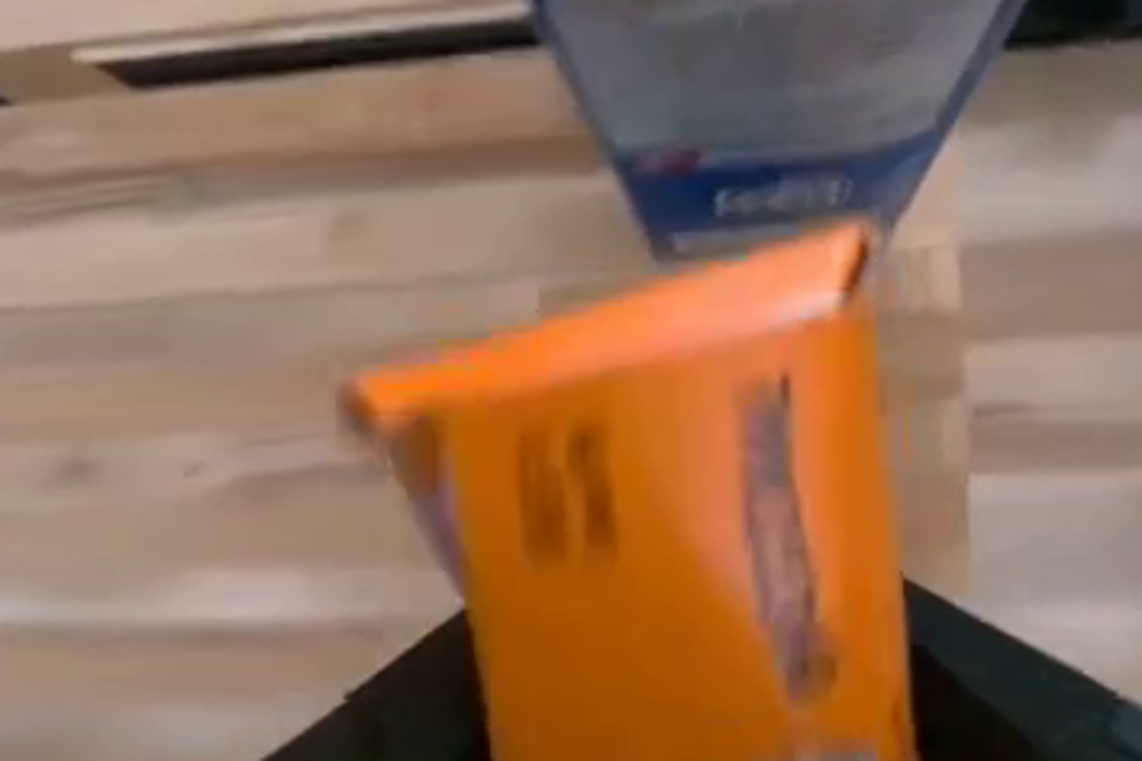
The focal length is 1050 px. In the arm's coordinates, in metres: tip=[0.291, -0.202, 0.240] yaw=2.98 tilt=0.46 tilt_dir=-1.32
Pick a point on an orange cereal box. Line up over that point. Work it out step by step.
Orange cereal box: at (698, 659)
Where the gripper would land: (713, 606)
Error right in the picture ≈ 0.003 m
Error up in the picture ≈ 0.001 m
Picture right, in the arm's axes = (cos(yaw), sin(yaw)) = (cos(2.98), sin(2.98)) = (-0.987, 0.161)
Picture up, in the arm's axes = (-sin(yaw), cos(yaw)) = (-0.161, -0.987)
Move = error right × picture right + error up × picture up = 0.003 × (-0.987, 0.161) + 0.001 × (-0.161, -0.987) = (-0.003, -0.001) m
Target = tip + move = (0.291, -0.202) + (-0.003, -0.001) = (0.288, -0.203) m
Length of the move = √((-0.003)² + (-0.001)²) = 0.003 m
Lined up to begin with (within 0.02 m)? 0.003 < 0.02, so yes
